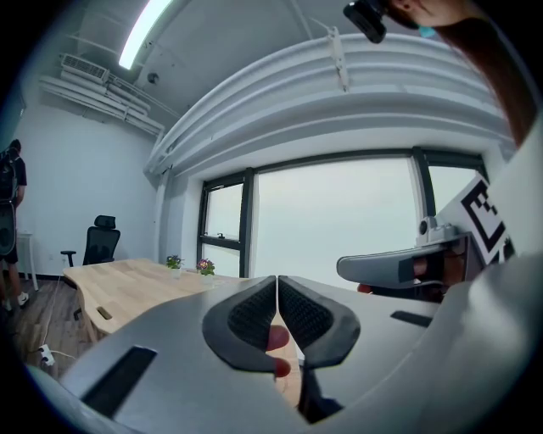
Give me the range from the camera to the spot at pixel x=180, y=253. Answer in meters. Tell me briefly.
The depth of the spot at pixel x=180, y=253 is 1.55 m.
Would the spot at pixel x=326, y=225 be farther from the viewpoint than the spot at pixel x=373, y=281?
yes
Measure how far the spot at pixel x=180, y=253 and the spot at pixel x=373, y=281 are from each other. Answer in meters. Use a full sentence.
The straight-line distance between the spot at pixel x=180, y=253 and the spot at pixel x=373, y=281 is 2.09 m.
